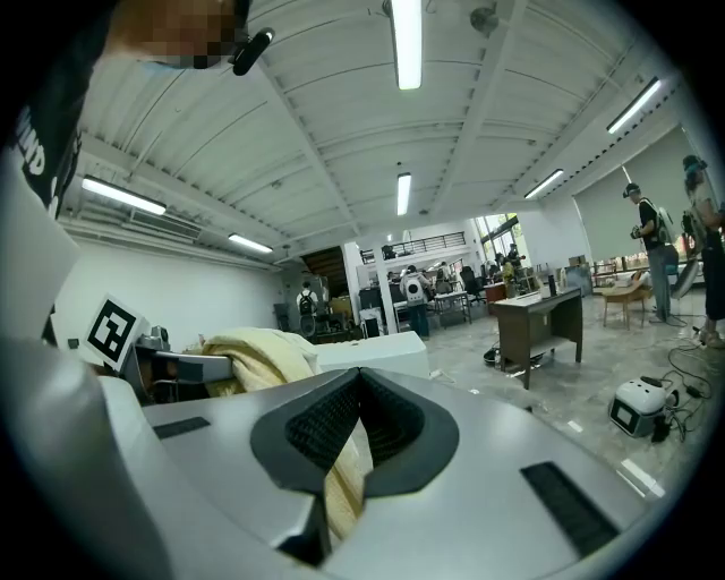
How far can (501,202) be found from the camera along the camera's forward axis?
3262 millimetres

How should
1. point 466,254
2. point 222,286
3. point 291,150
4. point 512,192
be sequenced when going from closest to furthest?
1. point 291,150
2. point 512,192
3. point 222,286
4. point 466,254

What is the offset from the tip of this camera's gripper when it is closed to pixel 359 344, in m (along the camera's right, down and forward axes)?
(-0.038, 0.587, 1.722)

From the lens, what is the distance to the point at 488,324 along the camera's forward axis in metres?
3.028

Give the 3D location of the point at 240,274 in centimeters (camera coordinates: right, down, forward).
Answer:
(-333.1, -32.9, 405.8)

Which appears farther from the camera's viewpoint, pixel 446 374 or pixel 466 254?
pixel 466 254

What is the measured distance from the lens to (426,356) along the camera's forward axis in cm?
128.0

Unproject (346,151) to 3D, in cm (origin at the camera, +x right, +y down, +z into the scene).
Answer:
(-21.9, -168.6, 179.7)

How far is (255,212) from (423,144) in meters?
2.857

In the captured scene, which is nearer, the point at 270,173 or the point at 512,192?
the point at 270,173

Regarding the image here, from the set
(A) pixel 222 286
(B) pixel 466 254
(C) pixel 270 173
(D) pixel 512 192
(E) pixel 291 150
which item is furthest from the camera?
(B) pixel 466 254

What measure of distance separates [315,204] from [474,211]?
12.429 feet

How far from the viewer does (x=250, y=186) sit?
77.27 inches

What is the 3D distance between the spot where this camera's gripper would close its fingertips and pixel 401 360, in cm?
134.4

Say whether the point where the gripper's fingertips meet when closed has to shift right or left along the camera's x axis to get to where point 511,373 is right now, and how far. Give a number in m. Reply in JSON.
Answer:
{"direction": "right", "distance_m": 1.510}

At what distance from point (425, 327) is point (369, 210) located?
2696mm

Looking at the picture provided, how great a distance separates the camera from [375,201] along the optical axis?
10.139 ft

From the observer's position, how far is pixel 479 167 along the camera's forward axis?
2.241m

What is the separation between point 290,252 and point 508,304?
182.94 inches

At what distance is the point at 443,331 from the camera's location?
344.7 cm

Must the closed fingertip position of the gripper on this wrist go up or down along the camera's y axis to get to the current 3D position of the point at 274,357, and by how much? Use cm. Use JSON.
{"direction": "down", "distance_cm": 2.4}

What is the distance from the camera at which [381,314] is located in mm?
4037

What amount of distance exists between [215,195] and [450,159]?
353.2cm

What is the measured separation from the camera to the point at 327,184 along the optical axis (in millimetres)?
2121

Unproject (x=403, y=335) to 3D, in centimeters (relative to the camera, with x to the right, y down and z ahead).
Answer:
(45.2, 55.3, 186.2)

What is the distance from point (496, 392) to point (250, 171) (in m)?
3.595

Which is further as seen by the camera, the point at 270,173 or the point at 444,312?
the point at 444,312
